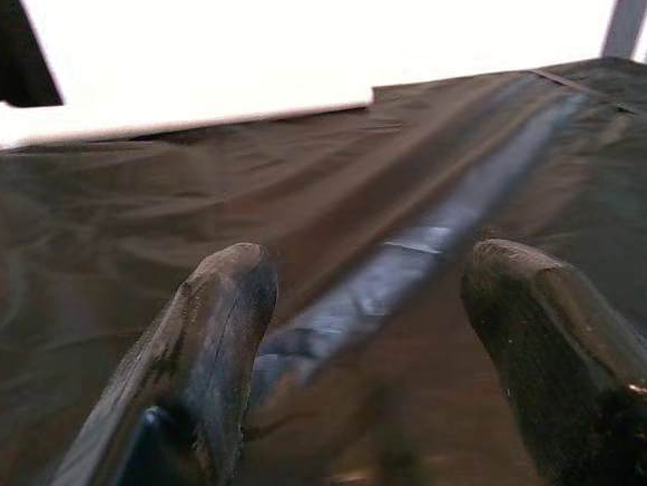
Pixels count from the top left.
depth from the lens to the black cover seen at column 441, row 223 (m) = 0.283
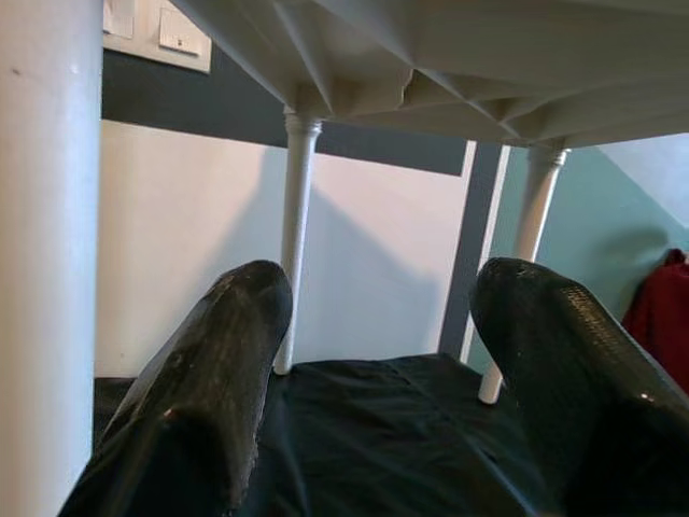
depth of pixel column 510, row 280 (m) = 0.087
